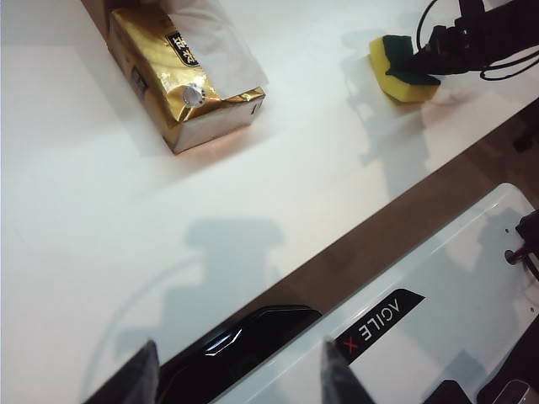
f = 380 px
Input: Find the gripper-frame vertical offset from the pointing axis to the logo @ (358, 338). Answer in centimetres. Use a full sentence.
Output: In the gripper's own frame, the vertical correction needed to align with the logo @ (358, 338) is 23.1 centimetres down.
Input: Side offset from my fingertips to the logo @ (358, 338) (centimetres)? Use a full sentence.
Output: The lateral shift required before the jaws line up with the logo @ (358, 338) is 9.0 centimetres right.
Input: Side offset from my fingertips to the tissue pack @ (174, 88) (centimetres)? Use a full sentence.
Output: The lateral shift required before the jaws line up with the tissue pack @ (174, 88) is 8.7 centimetres left.
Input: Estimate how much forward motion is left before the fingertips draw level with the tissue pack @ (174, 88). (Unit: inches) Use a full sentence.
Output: Projected onto the approach axis, the distance from the fingertips to the tissue pack @ (174, 88) comes to 11.5 inches.
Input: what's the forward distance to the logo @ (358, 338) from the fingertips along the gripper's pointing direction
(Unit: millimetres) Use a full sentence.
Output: The remaining forward travel before the fingers are even with the logo @ (358, 338) is 211 millimetres.
